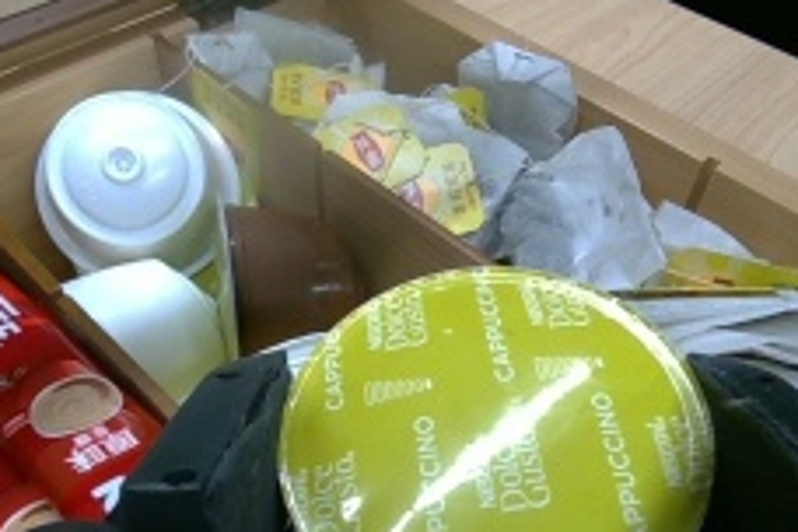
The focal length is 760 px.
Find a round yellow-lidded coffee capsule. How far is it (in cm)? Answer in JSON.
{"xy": [498, 432], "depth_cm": 8.0}
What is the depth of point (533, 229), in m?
0.19
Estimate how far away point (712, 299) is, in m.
0.16
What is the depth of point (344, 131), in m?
0.21
